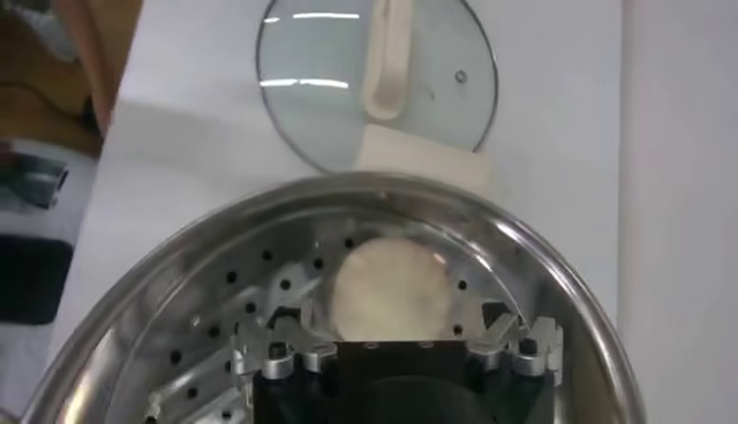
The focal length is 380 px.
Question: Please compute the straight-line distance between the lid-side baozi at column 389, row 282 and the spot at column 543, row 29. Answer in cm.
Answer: 44.6 centimetres

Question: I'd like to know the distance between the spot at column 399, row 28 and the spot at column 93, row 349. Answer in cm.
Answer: 35.3 centimetres

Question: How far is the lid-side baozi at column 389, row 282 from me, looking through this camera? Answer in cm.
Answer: 22.7 centimetres

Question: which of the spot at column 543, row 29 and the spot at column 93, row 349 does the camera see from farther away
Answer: the spot at column 543, row 29

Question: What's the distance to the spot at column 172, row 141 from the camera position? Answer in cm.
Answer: 38.5 centimetres

